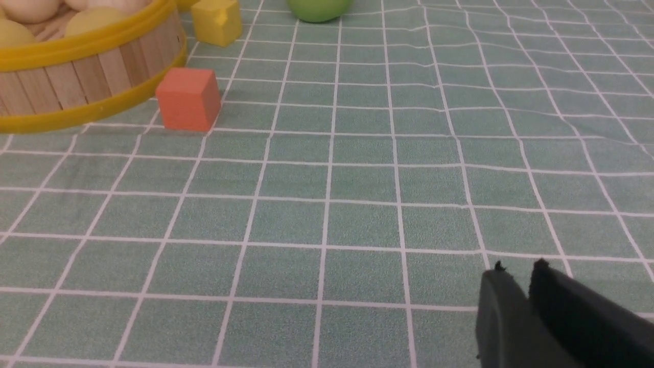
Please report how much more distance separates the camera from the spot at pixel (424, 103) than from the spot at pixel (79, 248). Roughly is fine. 13 cm
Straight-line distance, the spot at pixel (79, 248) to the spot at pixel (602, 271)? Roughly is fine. 32 cm
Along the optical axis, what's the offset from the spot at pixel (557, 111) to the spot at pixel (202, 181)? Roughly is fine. -7 cm
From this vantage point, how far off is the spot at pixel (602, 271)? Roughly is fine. 28 cm
